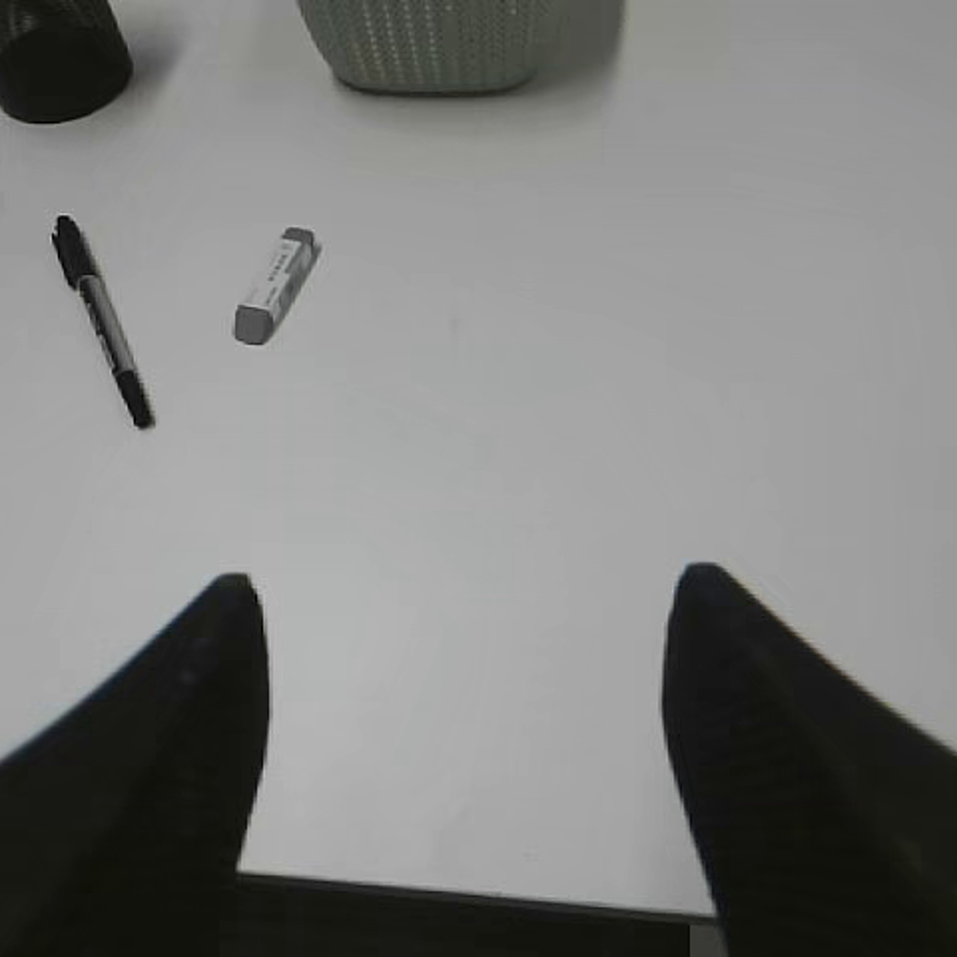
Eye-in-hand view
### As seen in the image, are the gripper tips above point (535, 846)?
yes

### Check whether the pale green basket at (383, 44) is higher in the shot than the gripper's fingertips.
yes

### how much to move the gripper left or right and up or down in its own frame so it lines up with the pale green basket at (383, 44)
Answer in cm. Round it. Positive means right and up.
-3, 5

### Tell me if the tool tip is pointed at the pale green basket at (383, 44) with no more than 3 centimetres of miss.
no

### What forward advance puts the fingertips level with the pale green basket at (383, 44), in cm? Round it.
44

